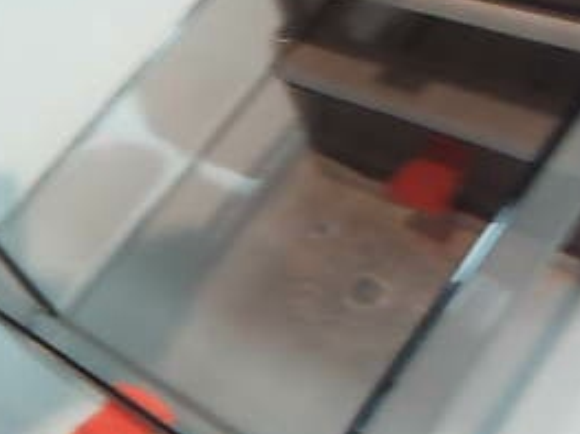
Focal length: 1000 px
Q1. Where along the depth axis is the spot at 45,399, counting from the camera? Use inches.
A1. Approximately 13.3 in.

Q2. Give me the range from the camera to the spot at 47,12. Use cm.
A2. 47.7 cm.

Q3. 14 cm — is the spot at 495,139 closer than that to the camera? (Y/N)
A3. N.

